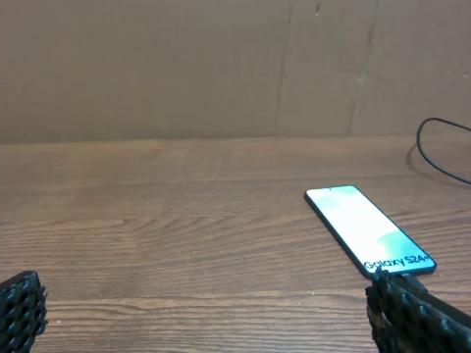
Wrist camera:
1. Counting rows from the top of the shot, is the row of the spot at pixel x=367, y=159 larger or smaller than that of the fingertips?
Smaller.
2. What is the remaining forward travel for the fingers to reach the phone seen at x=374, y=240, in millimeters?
211 mm.
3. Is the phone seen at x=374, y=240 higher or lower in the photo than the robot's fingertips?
Higher.
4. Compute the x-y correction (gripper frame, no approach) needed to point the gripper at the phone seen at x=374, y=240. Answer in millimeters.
Right by 195 mm, then down by 143 mm.
